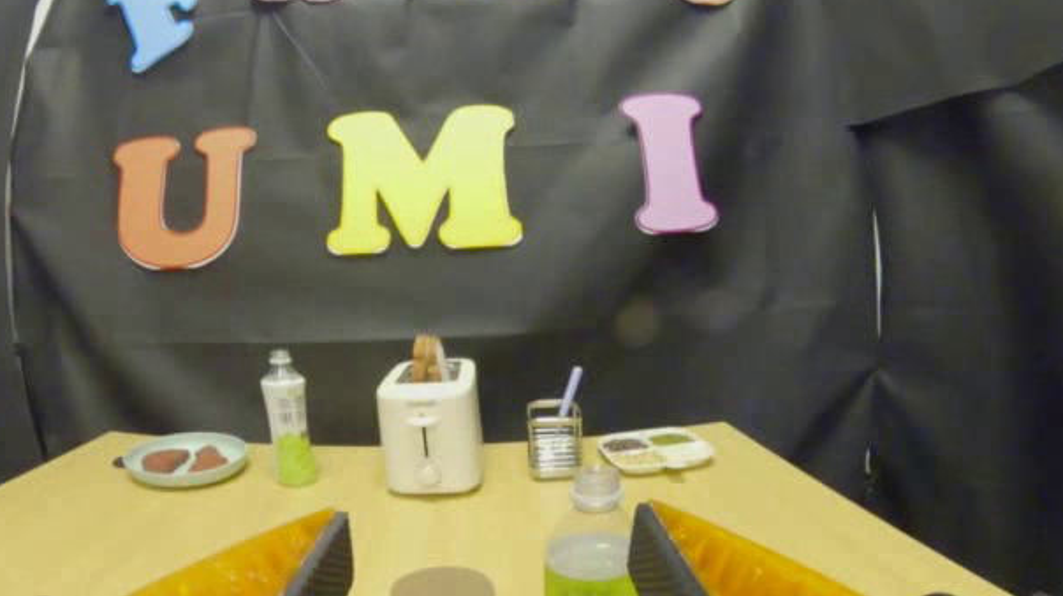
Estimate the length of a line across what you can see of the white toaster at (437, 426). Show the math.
Physical size ≈ 12.0 cm
Opposite edges: (380, 431), (479, 424)
Apparent size = sqrt((479 - 380)^2 + (431 - 424)^2) = 99 px
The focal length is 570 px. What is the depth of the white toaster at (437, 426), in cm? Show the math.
Depth = focal length * physical size / apparent size = 570 * 12.0 / 99 = 69.1 cm
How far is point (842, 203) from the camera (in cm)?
97.5
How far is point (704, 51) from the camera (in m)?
1.013
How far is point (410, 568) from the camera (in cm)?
46.8
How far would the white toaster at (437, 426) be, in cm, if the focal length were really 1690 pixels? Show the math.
Depth = focal length * physical size / apparent size = 1690 * 12.0 / 99 = 204.8 cm
